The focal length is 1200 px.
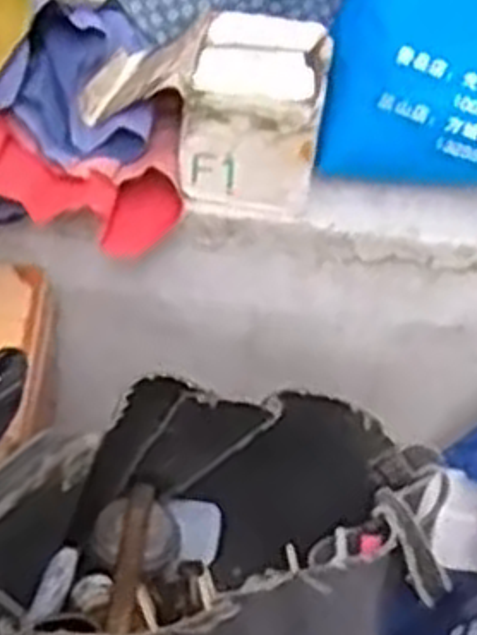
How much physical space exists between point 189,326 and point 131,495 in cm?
14.0

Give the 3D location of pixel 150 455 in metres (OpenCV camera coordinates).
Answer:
(-0.063, 0.099, 0.856)

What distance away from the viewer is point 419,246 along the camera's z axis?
0.88 meters

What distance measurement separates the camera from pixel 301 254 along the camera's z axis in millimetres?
903

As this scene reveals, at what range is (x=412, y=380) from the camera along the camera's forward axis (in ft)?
3.14

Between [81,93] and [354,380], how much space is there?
1.005ft

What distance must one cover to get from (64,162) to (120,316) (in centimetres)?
15.0

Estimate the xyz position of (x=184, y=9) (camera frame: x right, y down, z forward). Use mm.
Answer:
(-43, -241, 944)

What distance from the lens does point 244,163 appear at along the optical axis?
33.89 inches

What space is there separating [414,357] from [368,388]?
0.04 m

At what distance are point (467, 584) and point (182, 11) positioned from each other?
1.584ft

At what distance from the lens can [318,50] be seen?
2.850ft

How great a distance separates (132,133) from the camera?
2.856 feet

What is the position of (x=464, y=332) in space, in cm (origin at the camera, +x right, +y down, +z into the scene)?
(17.3, 1.1, 93.4)

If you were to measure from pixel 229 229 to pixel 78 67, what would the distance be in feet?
0.54

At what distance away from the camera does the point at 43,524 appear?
0.76 m

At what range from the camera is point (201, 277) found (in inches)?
36.43

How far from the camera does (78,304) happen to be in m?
0.96
